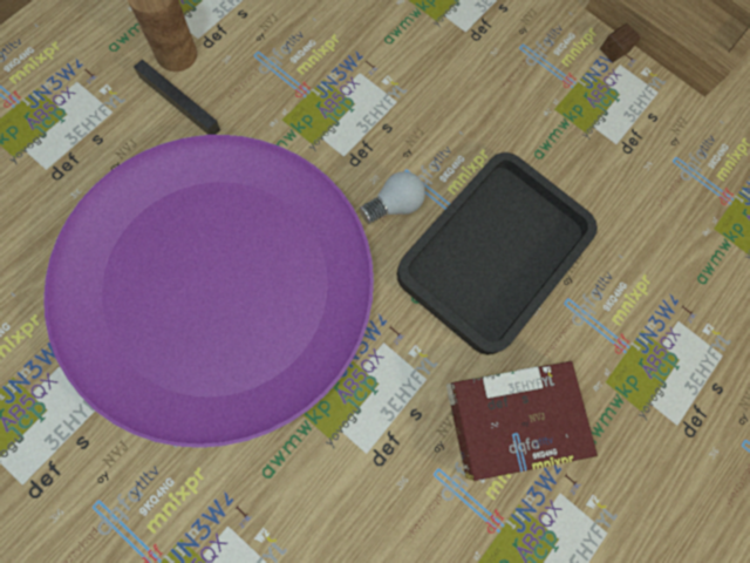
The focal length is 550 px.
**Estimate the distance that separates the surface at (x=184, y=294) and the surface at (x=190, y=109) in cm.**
15.1

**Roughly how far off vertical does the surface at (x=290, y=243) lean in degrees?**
90

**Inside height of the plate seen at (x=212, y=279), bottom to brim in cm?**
1.4

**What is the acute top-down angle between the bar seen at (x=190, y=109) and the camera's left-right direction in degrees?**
40

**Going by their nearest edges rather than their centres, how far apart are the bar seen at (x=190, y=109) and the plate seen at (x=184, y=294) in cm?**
0.8

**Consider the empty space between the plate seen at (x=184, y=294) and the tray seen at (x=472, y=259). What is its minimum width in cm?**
2.0

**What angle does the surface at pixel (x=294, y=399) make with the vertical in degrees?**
66

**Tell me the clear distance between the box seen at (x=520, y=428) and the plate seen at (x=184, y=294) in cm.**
7.1

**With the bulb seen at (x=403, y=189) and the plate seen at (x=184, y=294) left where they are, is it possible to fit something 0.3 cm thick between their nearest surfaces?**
Yes.

